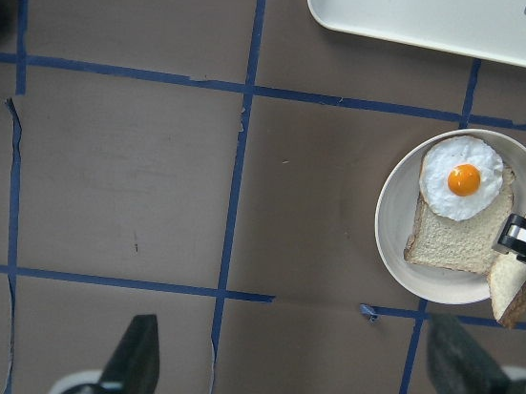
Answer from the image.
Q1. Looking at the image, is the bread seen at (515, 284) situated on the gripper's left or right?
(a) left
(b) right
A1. b

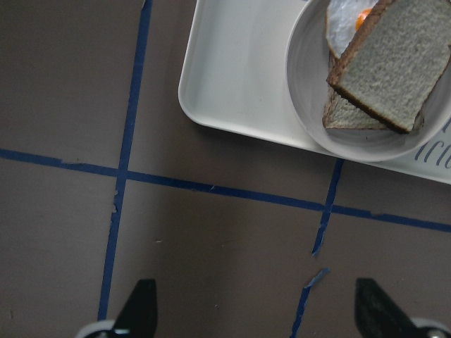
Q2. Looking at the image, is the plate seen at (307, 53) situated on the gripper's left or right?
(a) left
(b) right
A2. b

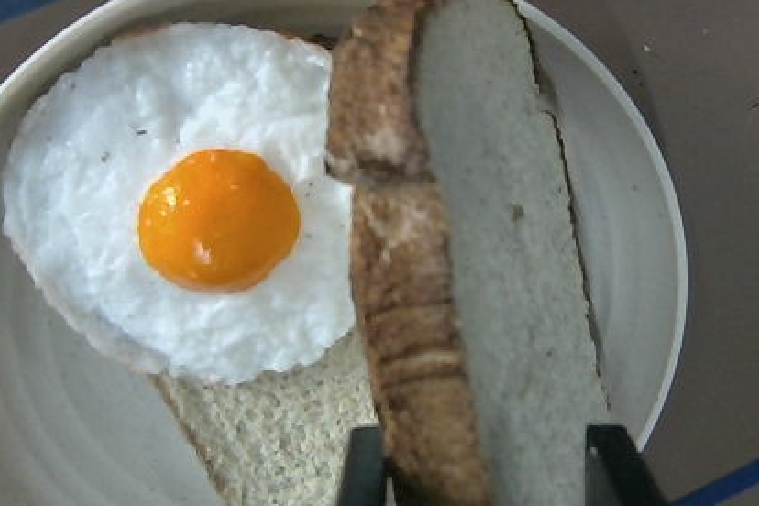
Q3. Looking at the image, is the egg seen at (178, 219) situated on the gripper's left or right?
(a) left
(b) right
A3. a

